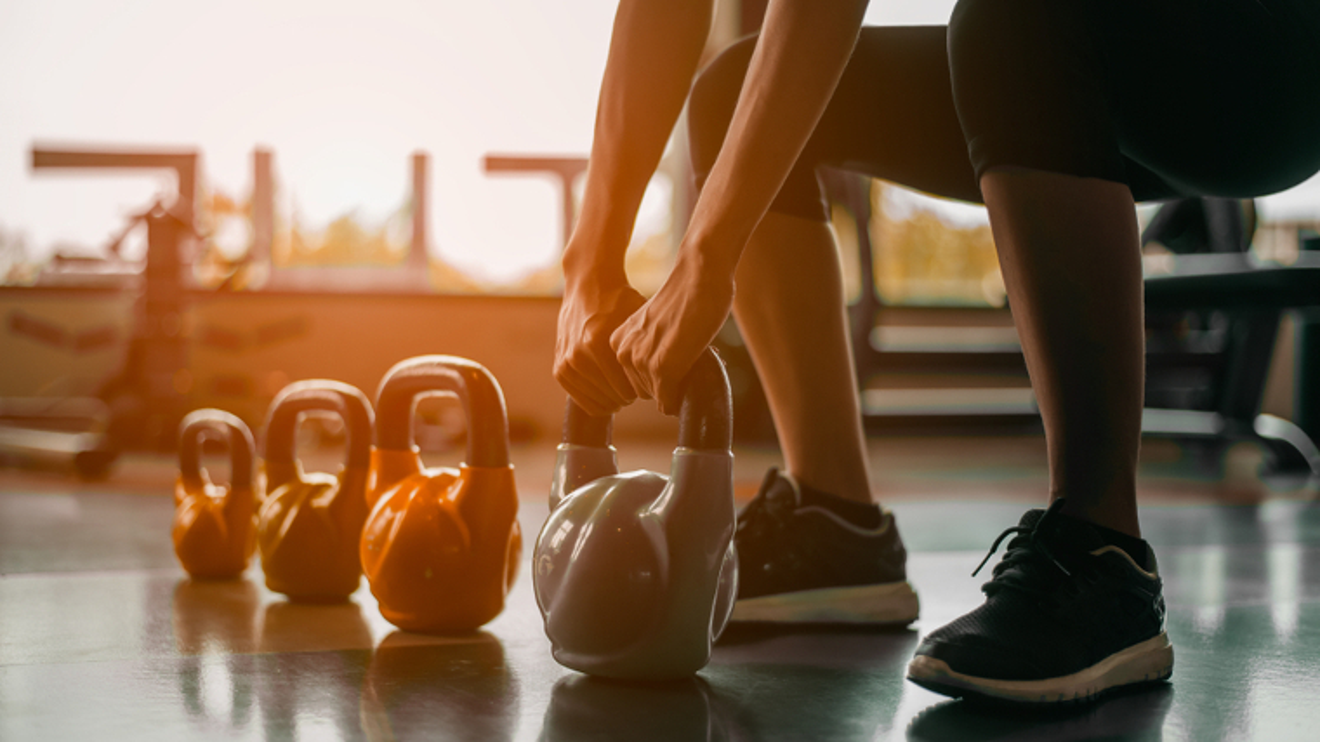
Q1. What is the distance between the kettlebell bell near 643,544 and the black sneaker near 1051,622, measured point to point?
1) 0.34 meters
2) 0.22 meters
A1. 1

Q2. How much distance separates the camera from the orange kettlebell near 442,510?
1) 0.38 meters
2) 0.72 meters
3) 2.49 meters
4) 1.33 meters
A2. 4

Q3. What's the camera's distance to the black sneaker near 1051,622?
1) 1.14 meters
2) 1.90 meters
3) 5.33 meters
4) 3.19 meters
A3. 1

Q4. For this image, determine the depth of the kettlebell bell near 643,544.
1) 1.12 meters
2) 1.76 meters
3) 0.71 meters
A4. 1

